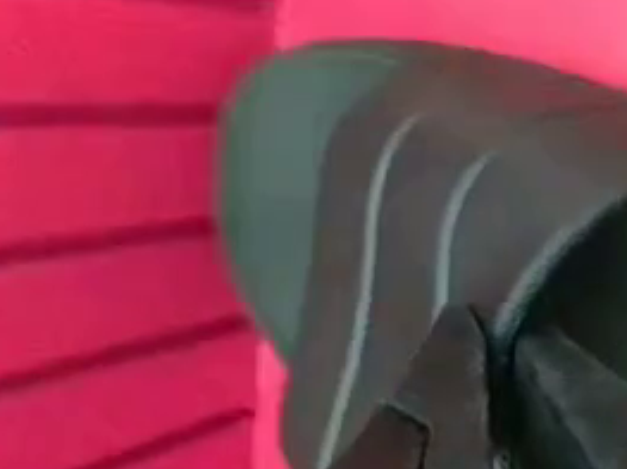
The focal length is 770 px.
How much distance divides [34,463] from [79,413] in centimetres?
1.5

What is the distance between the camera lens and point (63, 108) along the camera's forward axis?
0.191 metres

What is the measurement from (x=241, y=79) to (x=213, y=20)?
1.8cm

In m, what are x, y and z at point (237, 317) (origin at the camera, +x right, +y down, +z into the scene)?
(-0.022, 0.025, 0.237)

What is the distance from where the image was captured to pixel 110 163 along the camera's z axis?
7.94 inches

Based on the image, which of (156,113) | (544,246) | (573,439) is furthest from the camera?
(156,113)

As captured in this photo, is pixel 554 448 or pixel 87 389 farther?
pixel 87 389

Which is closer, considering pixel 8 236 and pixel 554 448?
pixel 554 448

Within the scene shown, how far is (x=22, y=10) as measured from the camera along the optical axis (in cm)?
18.2

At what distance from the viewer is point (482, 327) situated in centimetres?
9.9

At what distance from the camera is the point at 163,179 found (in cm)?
21.2

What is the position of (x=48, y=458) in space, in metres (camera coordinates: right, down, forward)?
(-0.064, 0.055, 0.203)

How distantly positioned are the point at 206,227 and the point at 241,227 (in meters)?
0.011

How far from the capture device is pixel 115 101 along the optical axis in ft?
0.656

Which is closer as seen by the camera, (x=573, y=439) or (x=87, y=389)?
(x=573, y=439)

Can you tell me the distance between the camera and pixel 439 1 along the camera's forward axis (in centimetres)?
18.7

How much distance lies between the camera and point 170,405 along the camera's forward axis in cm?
22.5

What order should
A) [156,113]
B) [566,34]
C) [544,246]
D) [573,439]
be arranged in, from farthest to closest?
[156,113] → [566,34] → [544,246] → [573,439]

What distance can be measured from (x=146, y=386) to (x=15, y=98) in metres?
0.083

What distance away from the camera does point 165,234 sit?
0.708ft

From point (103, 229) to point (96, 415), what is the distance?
0.048 m

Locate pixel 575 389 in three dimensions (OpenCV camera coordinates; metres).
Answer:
(0.027, 0.016, 0.077)
